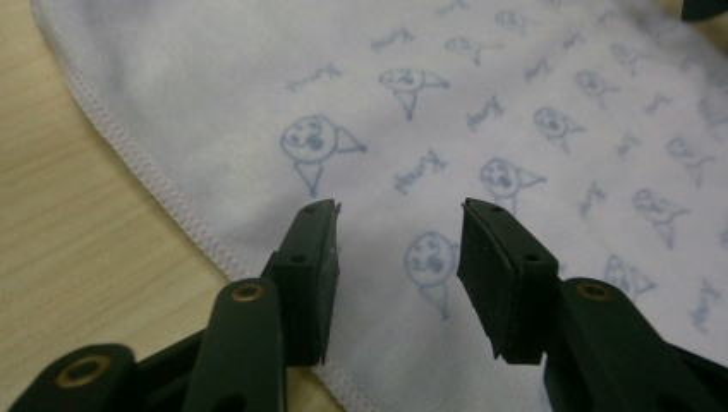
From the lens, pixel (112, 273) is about 10.6 centimetres away.
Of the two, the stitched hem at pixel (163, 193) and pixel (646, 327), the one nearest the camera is pixel (646, 327).
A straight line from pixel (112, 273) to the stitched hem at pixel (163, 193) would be 2.9 centimetres long.
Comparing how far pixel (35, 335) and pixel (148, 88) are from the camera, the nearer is pixel (35, 335).
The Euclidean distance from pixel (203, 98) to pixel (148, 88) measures 1.8 centimetres.
